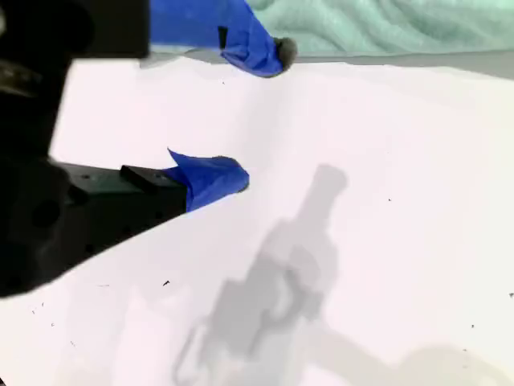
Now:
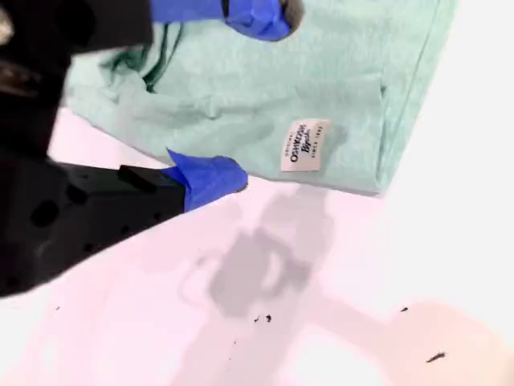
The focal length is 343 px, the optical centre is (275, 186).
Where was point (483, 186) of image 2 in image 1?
out of view
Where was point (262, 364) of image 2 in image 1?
out of view
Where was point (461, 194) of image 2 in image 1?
out of view
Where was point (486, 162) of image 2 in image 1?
out of view
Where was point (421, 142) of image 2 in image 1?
out of view
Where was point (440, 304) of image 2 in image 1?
out of view
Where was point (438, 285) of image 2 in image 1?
out of view
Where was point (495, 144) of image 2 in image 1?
out of view
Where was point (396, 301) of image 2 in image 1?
out of view
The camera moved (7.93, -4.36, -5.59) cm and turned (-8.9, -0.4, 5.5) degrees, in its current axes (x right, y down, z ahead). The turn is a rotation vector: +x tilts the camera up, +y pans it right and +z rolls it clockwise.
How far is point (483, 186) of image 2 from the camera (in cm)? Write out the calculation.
Match in image 1: out of view, so can't triangulate
Depth by eye: about 11.5 cm
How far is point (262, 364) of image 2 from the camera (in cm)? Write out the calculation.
Match in image 1: out of view, so can't triangulate
Depth by eye: about 16.3 cm
